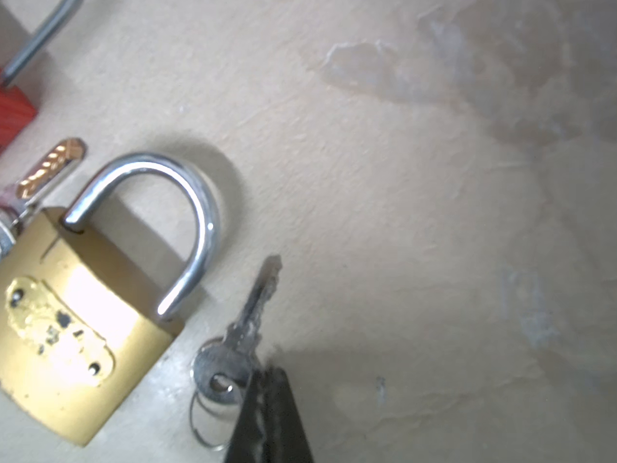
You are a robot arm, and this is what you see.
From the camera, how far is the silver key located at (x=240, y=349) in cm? about 9.8 centimeters
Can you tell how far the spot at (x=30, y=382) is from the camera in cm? about 7.9 centimeters
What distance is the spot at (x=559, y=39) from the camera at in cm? about 9.5 centimeters
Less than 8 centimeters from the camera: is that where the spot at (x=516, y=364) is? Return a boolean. false
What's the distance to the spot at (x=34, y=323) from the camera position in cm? about 7.7 centimeters
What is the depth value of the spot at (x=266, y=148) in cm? about 9.2 centimeters
